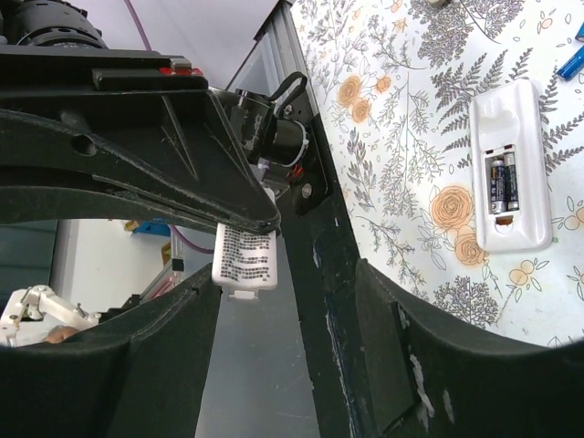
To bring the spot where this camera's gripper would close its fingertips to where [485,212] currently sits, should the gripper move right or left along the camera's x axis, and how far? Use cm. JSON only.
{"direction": "right", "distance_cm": 15.0}

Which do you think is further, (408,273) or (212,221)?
(408,273)

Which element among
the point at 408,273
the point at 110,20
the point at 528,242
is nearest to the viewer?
the point at 528,242

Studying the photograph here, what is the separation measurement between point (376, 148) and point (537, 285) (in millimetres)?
211

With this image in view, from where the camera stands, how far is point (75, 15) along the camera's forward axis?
216 millimetres

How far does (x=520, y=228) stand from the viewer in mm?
253

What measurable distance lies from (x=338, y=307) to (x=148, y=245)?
2.852 meters

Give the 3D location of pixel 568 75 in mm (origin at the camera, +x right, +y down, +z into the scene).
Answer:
(198, -106, 255)

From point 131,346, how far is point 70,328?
116.0 centimetres

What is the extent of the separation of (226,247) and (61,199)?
0.078m

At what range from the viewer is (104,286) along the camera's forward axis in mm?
2668

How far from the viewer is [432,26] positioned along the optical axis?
0.365 meters

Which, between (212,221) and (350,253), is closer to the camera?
(212,221)

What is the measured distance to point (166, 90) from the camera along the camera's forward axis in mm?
166

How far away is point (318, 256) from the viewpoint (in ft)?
1.483

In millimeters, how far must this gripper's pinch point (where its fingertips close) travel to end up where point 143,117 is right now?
96

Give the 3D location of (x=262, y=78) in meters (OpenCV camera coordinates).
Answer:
(-0.055, -0.265, 0.653)

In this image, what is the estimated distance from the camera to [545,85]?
273 mm

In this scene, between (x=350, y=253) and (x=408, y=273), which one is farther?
(x=350, y=253)

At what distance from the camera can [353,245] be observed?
1.346 feet

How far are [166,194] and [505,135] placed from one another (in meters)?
0.252

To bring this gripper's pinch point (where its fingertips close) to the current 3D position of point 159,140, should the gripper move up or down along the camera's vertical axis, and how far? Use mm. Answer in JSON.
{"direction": "up", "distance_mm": 56}

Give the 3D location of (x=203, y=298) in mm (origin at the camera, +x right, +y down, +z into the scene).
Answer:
(-28, 24, 112)

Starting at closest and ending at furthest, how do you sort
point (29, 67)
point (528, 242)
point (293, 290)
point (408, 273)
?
point (29, 67) → point (528, 242) → point (408, 273) → point (293, 290)

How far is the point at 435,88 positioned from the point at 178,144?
0.949ft

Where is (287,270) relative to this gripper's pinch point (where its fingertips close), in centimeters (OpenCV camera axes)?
(-0.5, 4.7, 35.1)

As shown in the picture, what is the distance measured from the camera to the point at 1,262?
2.403 m
